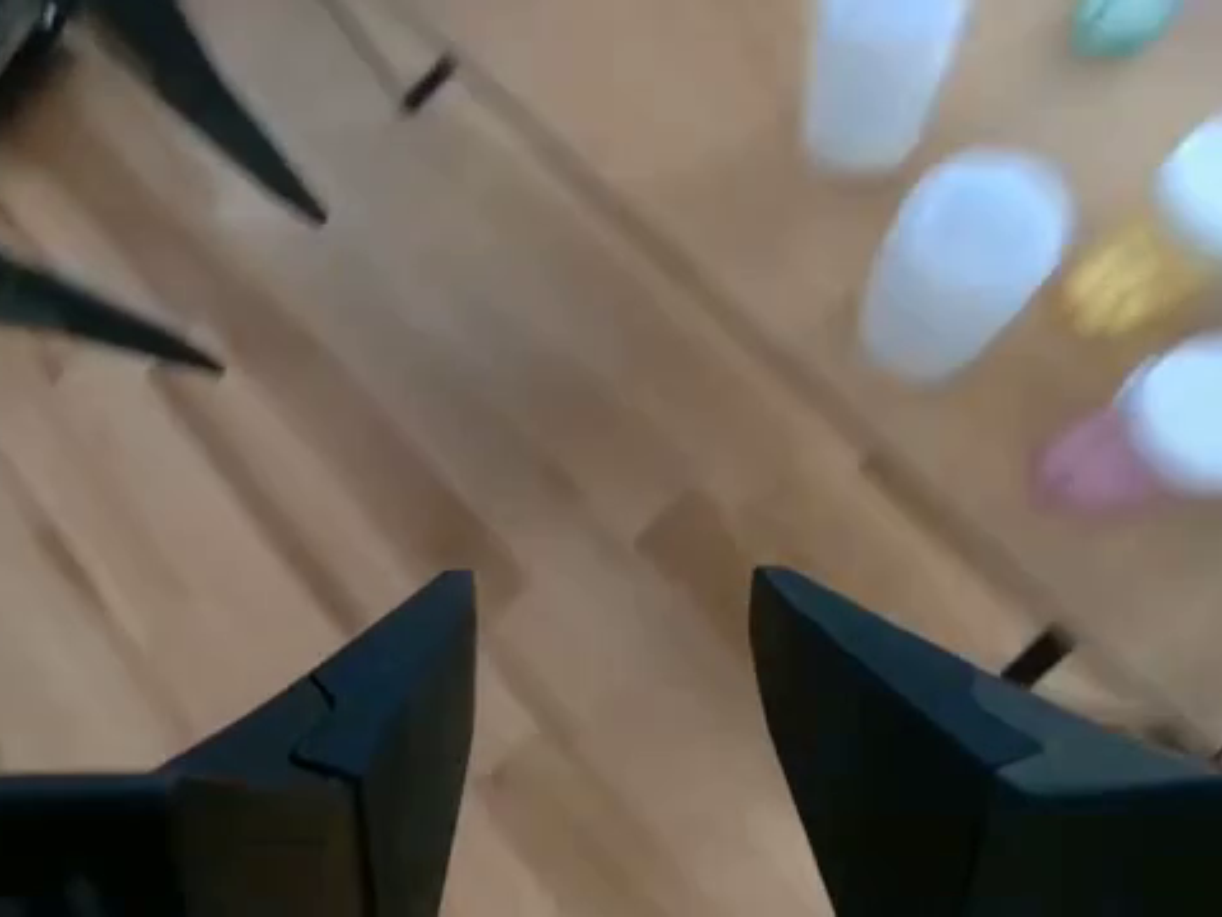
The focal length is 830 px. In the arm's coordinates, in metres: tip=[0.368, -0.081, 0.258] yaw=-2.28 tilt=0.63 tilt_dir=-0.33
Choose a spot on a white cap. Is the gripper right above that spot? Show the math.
White cap: at (1220, 398)
Going straight down, the gripper lands at: (732, 636)
Gap right in the picture ≈ 0.099 m
Gap up in the picture ≈ 0.039 m
Picture right, in the arm's axes = (cos(yaw), sin(yaw)) = (cos(-2.28), sin(-2.28)) = (-0.651, -0.759)
Picture up, in the arm's axes = (-sin(yaw), cos(yaw)) = (0.759, -0.651)
Move = gap right × picture right + gap up × picture up = 0.099 × (-0.651, -0.759) + 0.039 × (0.759, -0.651) = (-0.035, -0.101) m
Goal = tip + move = (0.368, -0.081) + (-0.035, -0.101) = (0.333, -0.182) m
Distance to move = √((-0.035)² + (-0.101)²) = 0.107 m
Lined up (within 0.02 m)? 0.107 ≥ 0.02, so no
